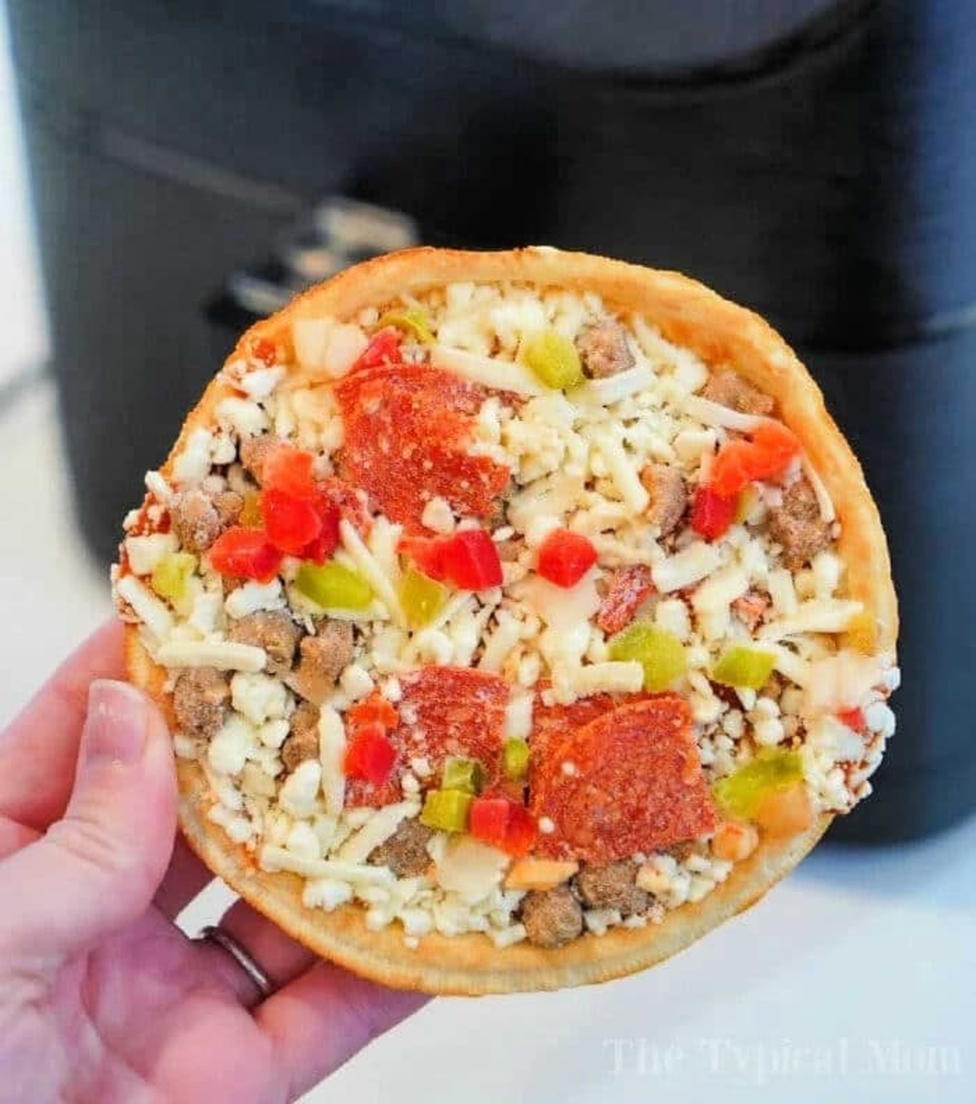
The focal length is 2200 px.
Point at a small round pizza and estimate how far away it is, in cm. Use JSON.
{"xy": [509, 616], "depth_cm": 41.5}
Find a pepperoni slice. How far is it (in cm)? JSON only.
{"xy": [623, 785], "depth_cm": 41.2}
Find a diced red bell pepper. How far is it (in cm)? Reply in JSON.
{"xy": [458, 559], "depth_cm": 41.0}
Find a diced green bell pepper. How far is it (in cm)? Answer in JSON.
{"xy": [757, 781], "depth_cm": 41.5}
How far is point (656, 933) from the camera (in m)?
0.422
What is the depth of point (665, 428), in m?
0.418
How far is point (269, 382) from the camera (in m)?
0.418
